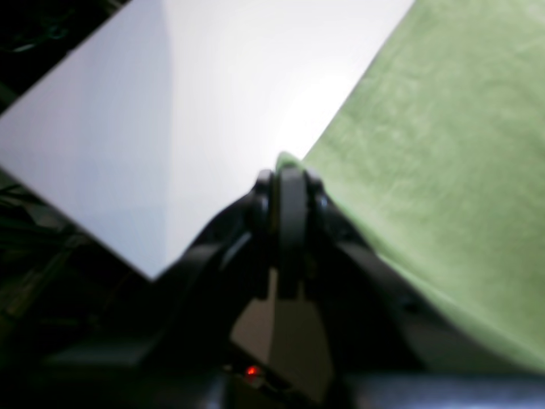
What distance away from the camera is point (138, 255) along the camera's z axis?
0.225 m

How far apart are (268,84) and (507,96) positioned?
0.230 meters

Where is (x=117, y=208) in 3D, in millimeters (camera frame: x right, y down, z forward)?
(-115, 3, 232)

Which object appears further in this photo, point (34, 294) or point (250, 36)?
point (34, 294)

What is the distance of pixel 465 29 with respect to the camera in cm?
30.4

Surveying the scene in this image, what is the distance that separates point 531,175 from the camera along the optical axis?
271mm

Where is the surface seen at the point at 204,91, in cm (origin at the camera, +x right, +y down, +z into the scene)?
(-5.7, -9.5, 26.3)

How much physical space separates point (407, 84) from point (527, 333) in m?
0.230

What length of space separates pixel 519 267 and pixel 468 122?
0.133 metres

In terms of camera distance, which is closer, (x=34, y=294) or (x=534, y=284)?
(x=534, y=284)

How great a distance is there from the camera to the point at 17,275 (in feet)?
2.643

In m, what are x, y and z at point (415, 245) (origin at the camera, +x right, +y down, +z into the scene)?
(0.115, 0.033, 0.245)

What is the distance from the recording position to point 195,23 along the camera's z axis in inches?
10.98

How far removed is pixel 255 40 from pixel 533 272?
311mm

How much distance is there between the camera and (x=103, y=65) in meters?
0.260

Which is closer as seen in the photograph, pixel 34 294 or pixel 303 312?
pixel 303 312

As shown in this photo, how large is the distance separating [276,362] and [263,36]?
27.2 cm

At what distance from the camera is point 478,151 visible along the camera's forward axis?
27.2 centimetres

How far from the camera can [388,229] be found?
246 millimetres

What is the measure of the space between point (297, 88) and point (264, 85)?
2.9 cm

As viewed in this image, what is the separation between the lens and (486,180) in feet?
0.871
